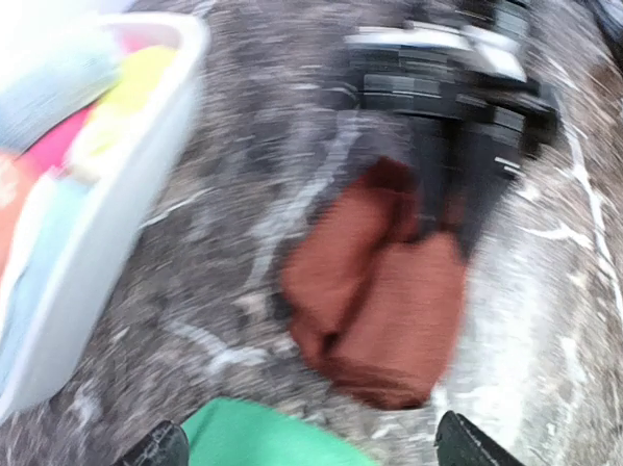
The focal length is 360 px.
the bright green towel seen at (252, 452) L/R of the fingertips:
Left.
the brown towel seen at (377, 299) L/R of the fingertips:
Right.
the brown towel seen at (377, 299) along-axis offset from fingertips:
3.7in.
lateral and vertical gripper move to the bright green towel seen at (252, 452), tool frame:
1.3in to the left / 3.8in down.
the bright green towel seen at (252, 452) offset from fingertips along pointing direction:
2.3in.
